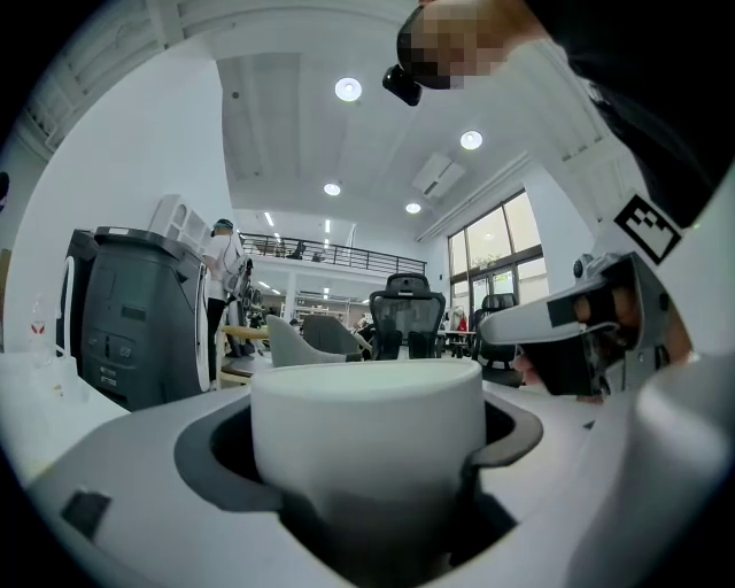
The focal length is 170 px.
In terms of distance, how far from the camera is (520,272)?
10.931 ft

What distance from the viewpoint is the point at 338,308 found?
6.224 metres

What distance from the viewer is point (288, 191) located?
5.174 metres

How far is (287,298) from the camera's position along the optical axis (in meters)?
4.889

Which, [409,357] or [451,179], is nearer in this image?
[409,357]

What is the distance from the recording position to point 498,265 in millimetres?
3822

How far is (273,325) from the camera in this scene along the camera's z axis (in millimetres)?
686

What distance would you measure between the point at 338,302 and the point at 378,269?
6.165ft

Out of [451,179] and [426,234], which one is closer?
[451,179]

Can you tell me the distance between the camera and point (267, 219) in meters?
5.970

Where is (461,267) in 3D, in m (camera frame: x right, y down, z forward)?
(2.966, -0.938, 5.215)

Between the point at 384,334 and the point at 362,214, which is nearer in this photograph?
the point at 384,334

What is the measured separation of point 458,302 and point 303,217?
628.3 cm

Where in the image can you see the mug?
[368, 442]

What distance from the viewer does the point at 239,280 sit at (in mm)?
1294

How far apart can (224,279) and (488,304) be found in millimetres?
2411

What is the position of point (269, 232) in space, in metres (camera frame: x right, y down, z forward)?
(-4.255, -2.702, 6.573)

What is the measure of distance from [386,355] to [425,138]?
197.70 inches
